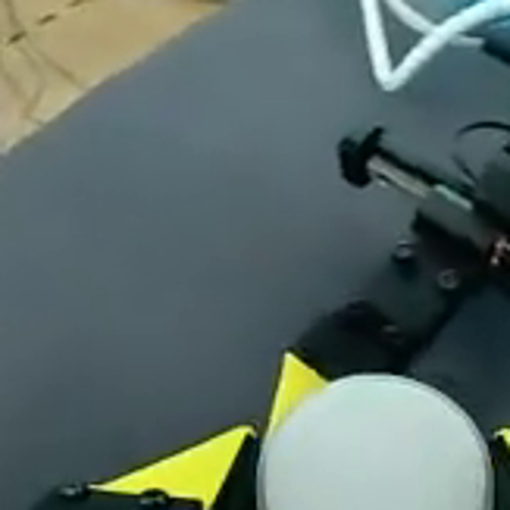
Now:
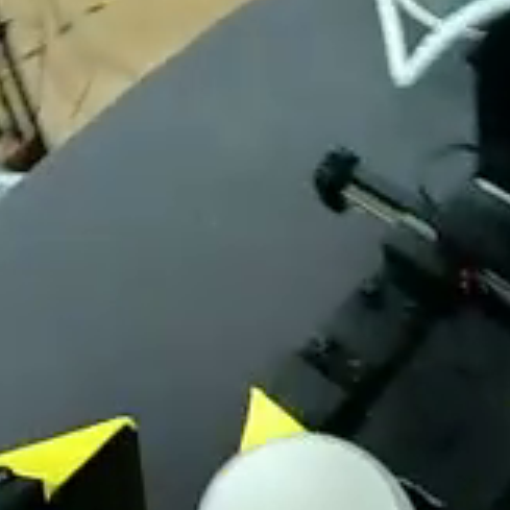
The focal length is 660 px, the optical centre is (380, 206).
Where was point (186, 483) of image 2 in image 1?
hidden
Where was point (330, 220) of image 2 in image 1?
[306, 217]
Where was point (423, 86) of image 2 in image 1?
[409, 92]
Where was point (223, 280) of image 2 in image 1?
[199, 272]
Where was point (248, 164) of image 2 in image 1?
[222, 161]
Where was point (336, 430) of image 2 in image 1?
moved
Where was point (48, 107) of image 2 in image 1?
out of view
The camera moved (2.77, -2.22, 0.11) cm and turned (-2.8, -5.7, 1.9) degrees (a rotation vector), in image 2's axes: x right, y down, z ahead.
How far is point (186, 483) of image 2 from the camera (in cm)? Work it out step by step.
In image 1: hidden, so can't triangulate
Depth: about 31.0 cm
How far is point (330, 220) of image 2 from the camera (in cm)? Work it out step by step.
In image 1: (306, 217)
Lens distortion: small
Without the rotation = (306, 217) rotated by (2.8, 5.7, -1.9) degrees = (372, 186)
Parallax in x = 372 - 330 = 42 px
Pixels from centre = 372 - 380 = -8 px
Depth = (focal length * move right - pixels from centre * move ahead) / parallax = (660 * 2.77 - (-8) * 0.11) / 42 = (1828.2 - (-0.88)) / 42 = 1829.08 / 42 = 43.5 cm
